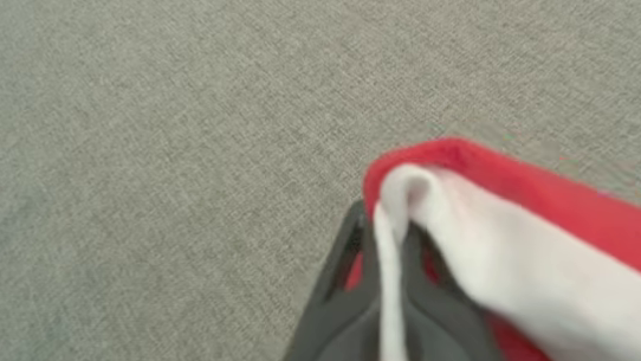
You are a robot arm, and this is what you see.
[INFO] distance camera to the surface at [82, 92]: 252 mm.
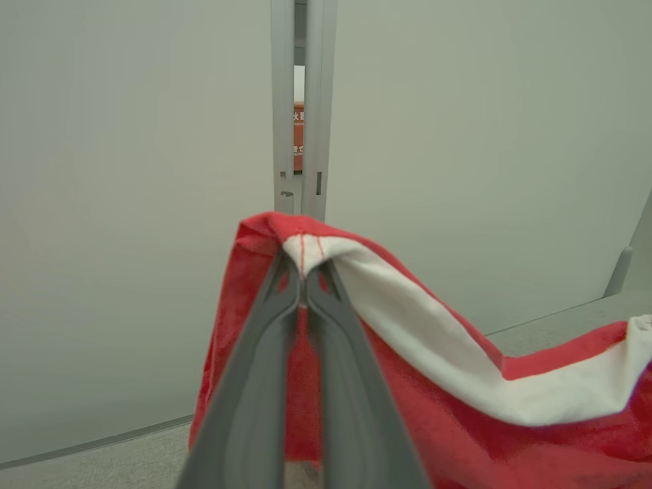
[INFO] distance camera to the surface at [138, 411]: 530 mm.
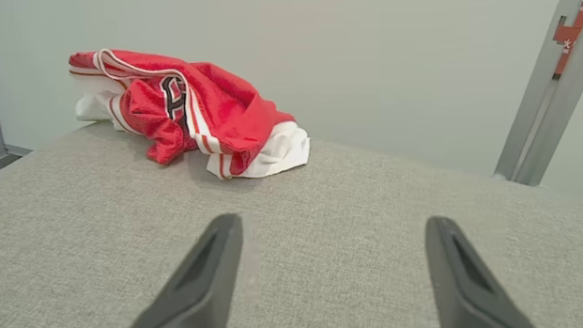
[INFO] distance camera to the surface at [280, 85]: 791 mm.
